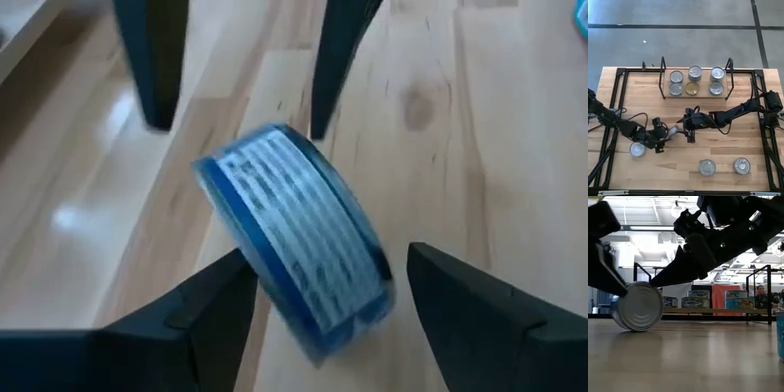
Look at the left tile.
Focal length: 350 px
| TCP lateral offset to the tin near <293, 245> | left 1.3 centimetres |
